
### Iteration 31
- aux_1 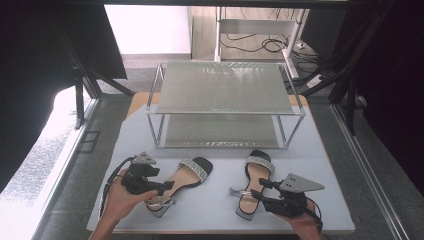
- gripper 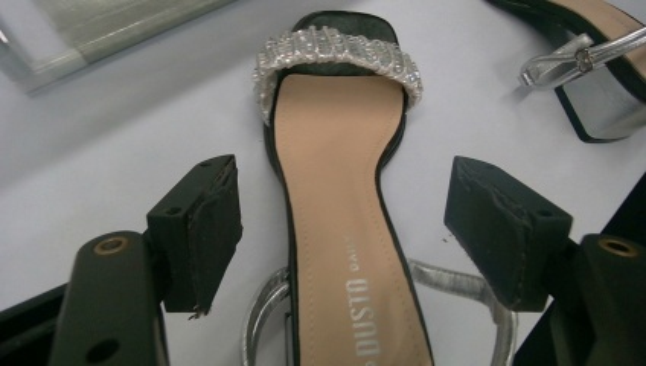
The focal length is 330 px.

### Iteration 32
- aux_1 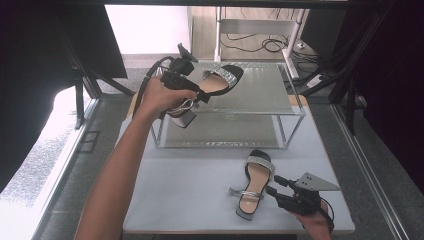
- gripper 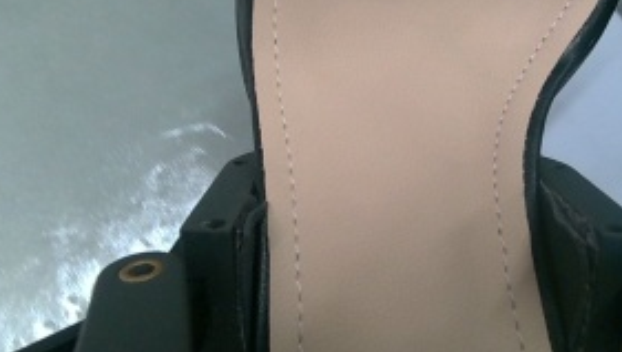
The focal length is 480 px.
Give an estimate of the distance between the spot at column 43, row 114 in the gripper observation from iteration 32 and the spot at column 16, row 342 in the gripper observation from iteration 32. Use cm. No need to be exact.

15 centimetres

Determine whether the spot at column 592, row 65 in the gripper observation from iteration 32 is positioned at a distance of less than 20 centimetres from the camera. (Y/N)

N

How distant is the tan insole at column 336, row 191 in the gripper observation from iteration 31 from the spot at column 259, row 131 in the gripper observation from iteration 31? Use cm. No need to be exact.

7 centimetres

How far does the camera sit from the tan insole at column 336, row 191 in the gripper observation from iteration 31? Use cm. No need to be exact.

16 centimetres

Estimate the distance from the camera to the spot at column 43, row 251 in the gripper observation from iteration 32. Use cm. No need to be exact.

33 centimetres

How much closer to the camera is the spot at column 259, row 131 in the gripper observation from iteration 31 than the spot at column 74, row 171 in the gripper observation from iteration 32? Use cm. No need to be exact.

15 centimetres

